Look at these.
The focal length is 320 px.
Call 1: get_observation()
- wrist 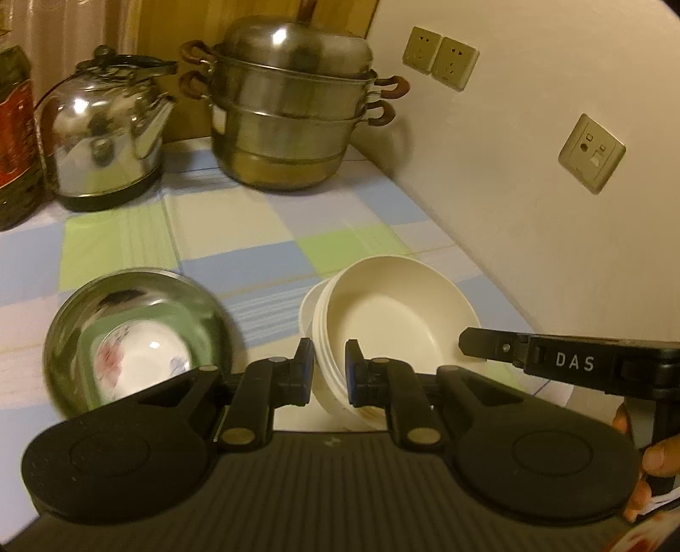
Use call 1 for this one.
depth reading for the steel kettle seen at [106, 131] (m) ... 0.34
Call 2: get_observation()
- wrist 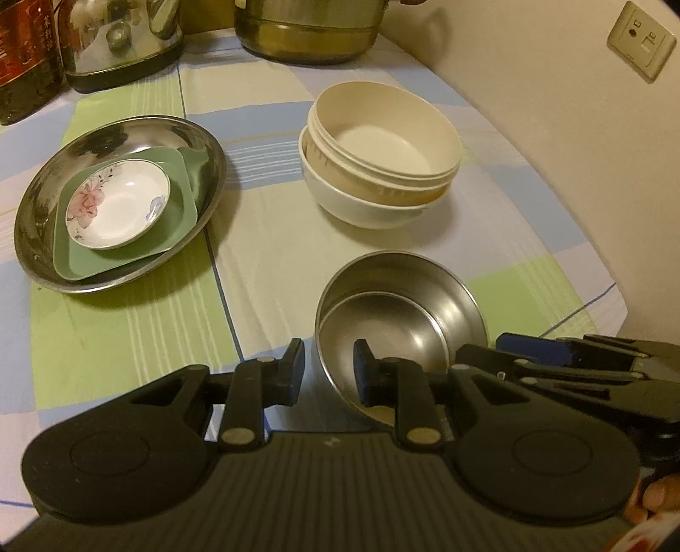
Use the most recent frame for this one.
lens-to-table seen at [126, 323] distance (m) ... 0.19
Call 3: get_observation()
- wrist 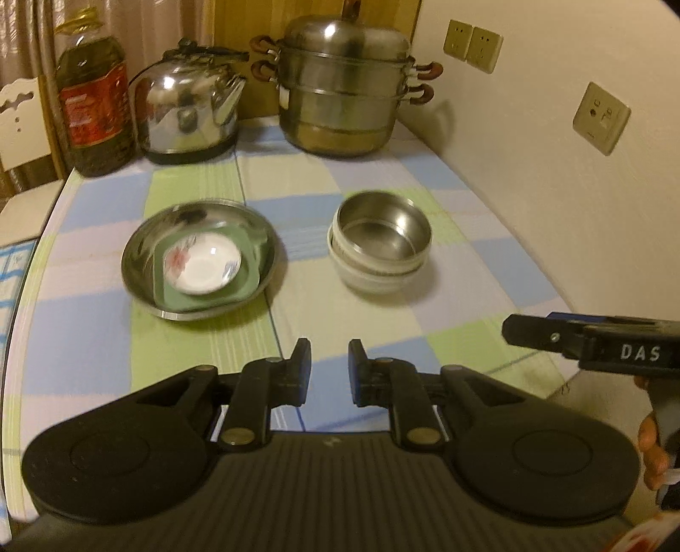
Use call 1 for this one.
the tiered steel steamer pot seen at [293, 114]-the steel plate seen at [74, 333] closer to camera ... steel plate
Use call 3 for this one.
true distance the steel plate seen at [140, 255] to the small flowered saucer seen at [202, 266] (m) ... 0.09
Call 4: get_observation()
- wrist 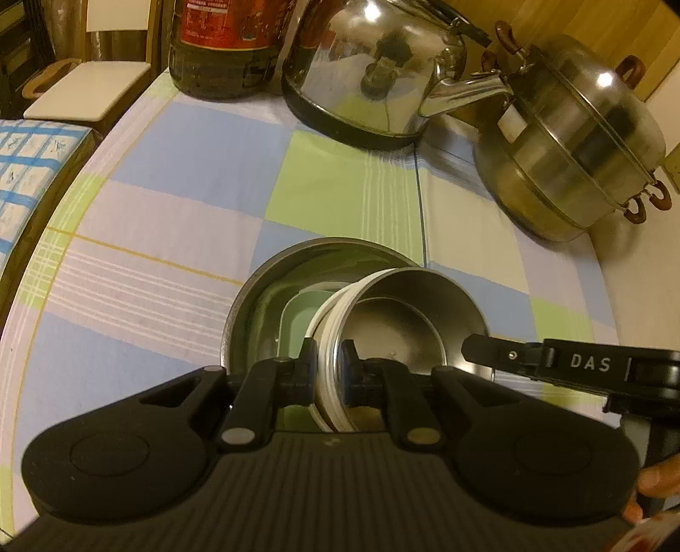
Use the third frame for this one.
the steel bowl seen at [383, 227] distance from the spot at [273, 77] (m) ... 0.41
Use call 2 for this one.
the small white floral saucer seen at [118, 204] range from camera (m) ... 0.24
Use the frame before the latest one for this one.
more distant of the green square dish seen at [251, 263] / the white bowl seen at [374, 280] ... green square dish
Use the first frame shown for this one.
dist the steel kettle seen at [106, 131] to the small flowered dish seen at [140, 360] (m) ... 0.32
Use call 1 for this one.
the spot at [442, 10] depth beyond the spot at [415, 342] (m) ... 0.22
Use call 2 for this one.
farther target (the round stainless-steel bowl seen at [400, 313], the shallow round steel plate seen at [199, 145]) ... shallow round steel plate
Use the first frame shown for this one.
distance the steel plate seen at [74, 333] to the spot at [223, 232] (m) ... 0.25
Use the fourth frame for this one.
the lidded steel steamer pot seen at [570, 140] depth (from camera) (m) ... 0.29
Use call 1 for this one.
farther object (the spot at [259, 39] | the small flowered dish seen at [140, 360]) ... spot at [259, 39]
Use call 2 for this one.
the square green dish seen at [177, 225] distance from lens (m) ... 0.24
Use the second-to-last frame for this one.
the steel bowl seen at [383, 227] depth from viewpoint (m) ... 0.41
